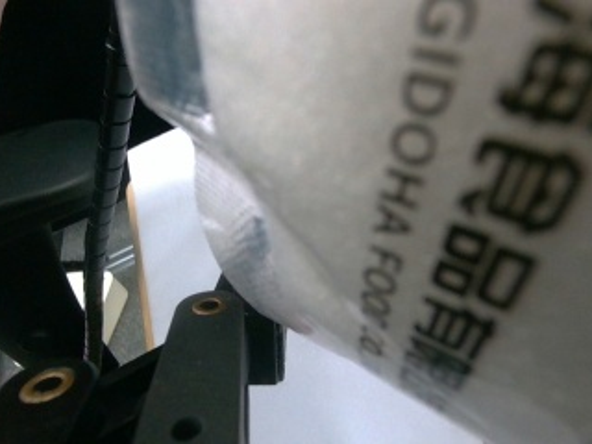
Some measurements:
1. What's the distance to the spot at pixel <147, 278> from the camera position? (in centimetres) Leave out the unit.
28.4
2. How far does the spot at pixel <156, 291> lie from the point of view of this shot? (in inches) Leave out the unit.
10.8
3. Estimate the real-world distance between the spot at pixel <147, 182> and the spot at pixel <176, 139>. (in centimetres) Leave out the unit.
5.7
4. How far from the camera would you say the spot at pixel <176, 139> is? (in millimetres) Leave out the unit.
386
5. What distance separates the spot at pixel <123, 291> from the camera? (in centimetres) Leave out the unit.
116.7
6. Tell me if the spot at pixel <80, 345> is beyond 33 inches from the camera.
No
